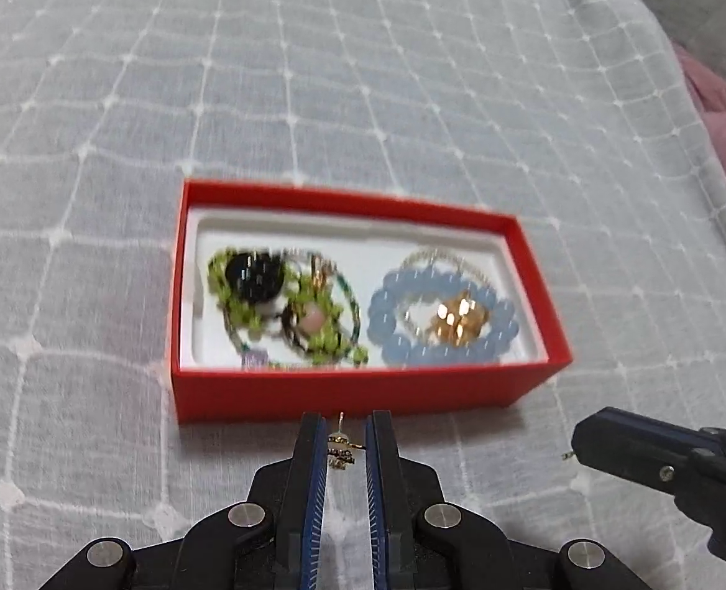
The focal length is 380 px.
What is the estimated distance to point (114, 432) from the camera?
0.556 feet

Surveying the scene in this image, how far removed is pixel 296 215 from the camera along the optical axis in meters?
0.215

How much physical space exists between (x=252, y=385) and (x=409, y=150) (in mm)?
259

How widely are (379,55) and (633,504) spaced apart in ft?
1.609

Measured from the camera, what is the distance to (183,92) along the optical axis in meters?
0.316

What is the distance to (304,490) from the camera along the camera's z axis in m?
0.087

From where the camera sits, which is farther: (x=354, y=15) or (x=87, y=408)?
(x=354, y=15)

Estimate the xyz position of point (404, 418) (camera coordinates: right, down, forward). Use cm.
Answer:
(2.1, 6.1, 22.2)

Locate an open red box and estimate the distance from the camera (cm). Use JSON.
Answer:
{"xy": [345, 389], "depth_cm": 17.5}

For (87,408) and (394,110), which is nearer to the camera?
(87,408)

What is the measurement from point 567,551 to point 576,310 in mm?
271

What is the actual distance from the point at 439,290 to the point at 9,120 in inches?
13.01

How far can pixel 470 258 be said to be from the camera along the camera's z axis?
24.6 cm

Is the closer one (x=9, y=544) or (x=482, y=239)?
(x=9, y=544)

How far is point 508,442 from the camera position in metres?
0.230

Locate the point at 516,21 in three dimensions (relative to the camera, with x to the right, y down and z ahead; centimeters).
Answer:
(24.8, -43.6, 60.7)

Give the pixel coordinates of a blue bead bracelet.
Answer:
(439, 317)

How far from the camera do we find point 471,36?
0.571 m

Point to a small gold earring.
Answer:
(341, 448)

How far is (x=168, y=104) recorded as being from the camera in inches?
11.88
